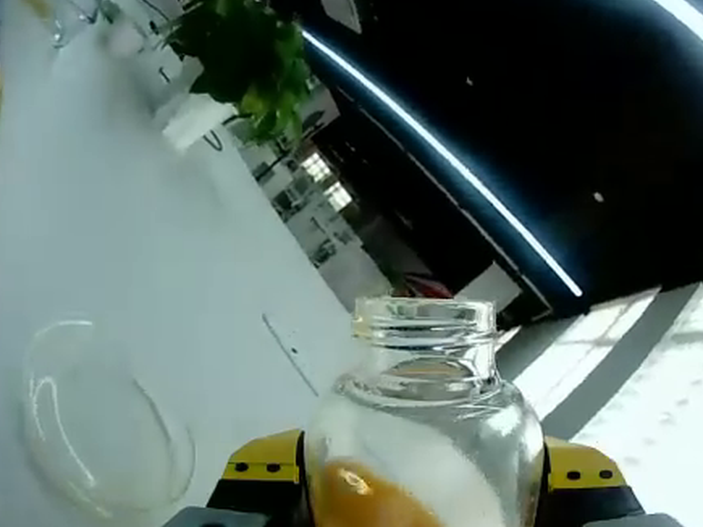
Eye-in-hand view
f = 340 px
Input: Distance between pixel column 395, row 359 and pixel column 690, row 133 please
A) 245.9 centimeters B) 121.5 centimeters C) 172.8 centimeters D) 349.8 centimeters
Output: A
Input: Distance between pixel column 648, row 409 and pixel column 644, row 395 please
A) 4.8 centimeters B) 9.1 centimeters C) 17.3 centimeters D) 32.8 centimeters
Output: C
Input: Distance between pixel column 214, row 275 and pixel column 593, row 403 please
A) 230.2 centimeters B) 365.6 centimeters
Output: A
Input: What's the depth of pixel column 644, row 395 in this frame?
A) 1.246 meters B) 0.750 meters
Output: A
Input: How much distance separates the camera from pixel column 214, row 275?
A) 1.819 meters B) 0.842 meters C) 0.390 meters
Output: C
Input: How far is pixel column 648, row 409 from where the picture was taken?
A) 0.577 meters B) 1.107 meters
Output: B
